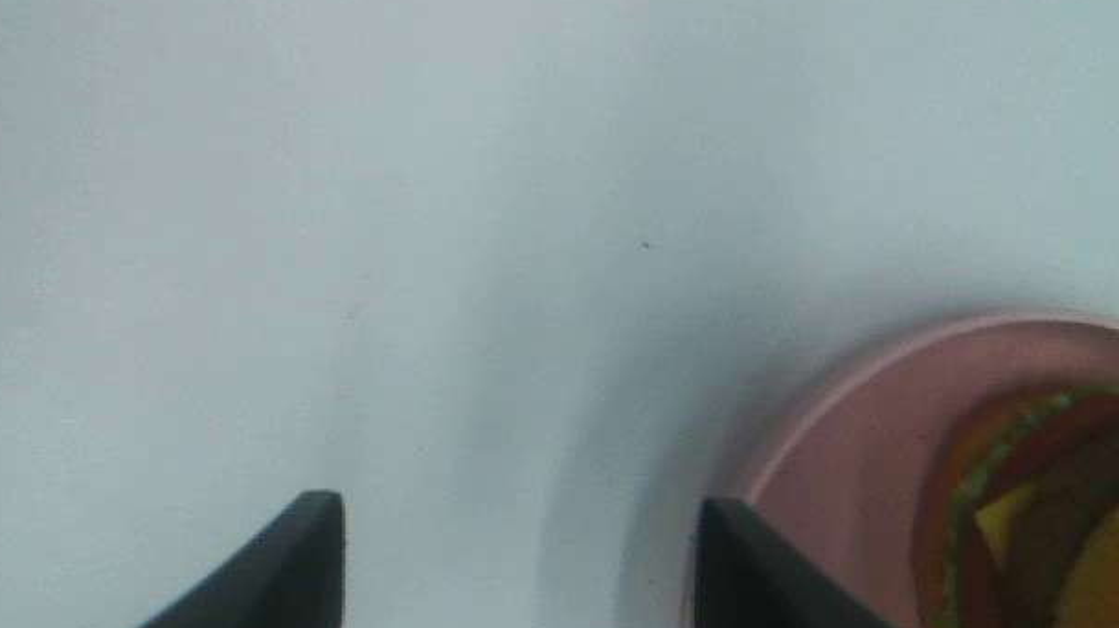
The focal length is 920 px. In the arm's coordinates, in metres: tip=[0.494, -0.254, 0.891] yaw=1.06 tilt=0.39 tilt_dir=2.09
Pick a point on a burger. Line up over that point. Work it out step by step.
Burger: pixel (1037, 549)
Spot straight below the gripper: (417, 421)
Gap right in the image ≈ 0.145 m
Gap up in the image ≈ -0.026 m
Image right, in the arm's axes = (cos(yaw), sin(yaw)) = (cos(1.06), sin(1.06)) = (0.489, 0.872)
Image up, in the arm's axes = (-sin(yaw), cos(yaw)) = (-0.872, 0.489)
Move = gap right · image right + gap up · image up = 0.145 · (0.489, 0.872) + (-0.026) · (-0.872, 0.489) = (0.094, 0.114) m
Target = tip + move = (0.494, -0.254) + (0.094, 0.114) = (0.588, -0.140) m
Distance to move = √(0.094² + 0.114²) = 0.148 m
Lined up already (within 0.02 m)? 0.148 ≥ 0.02, so no
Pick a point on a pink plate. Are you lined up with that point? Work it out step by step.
Pink plate: pixel (825, 465)
Spot straight below the gripper: (417, 421)
Gap right in the image ≈ 0.116 m
Gap up in the image ≈ -0.013 m
Image right, in the arm's axes = (cos(yaw), sin(yaw)) = (cos(1.06), sin(1.06)) = (0.489, 0.872)
Image up, in the arm's axes = (-sin(yaw), cos(yaw)) = (-0.872, 0.489)
Move = gap right · image right + gap up · image up = 0.116 · (0.489, 0.872) + (-0.013) · (-0.872, 0.489) = (0.068, 0.095) m
Target = tip + move = (0.494, -0.254) + (0.068, 0.095) = (0.562, -0.159) m
Distance to move = √(0.068² + 0.095²) = 0.117 m
Lined up (within 0.02 m)? 0.117 ≥ 0.02, so no
